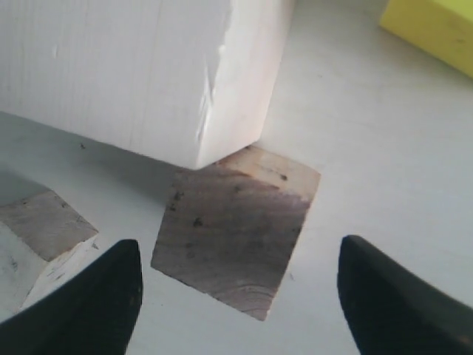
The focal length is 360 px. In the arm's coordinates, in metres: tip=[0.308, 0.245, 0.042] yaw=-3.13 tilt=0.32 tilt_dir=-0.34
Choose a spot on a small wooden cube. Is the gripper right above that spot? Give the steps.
Small wooden cube: pixel (235, 214)
Spot straight below the gripper: (245, 254)
Error right in the picture ≈ -0.005 m
Error up in the picture ≈ 0.014 m
Picture right, in the arm's axes = (cos(yaw), sin(yaw)) = (cos(-3.13), sin(-3.13)) = (-1.000, -0.012)
Picture up, in the arm's axes = (-sin(yaw), cos(yaw)) = (0.012, -1.000)
Move = error right × picture right + error up × picture up = -0.005 × (-1.000, -0.012) + 0.014 × (0.012, -1.000) = (0.005, -0.014) m
Target = tip + move = (0.308, 0.245) + (0.005, -0.014) = (0.313, 0.231) m
Length of the move = √(0.005² + (-0.014)²) = 0.015 m
Lined up (within 0.02 m)? 0.015 < 0.02, so yes
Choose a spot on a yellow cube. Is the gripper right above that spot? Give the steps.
Yellow cube: pixel (437, 26)
Spot straight below the gripper: (245, 254)
Error right in the picture ≈ 0.052 m
Error up in the picture ≈ 0.075 m
Picture right, in the arm's axes = (cos(yaw), sin(yaw)) = (cos(-3.13), sin(-3.13)) = (-1.000, -0.012)
Picture up, in the arm's axes = (-sin(yaw), cos(yaw)) = (0.012, -1.000)
Move = error right × picture right + error up × picture up = 0.052 × (-1.000, -0.012) + 0.075 × (0.012, -1.000) = (-0.051, -0.076) m
Target = tip + move = (0.308, 0.245) + (-0.051, -0.076) = (0.257, 0.169) m
Length of the move = √((-0.051)² + (-0.076)²) = 0.092 m
Lined up (within 0.02 m)? 0.092 ≥ 0.02, so no
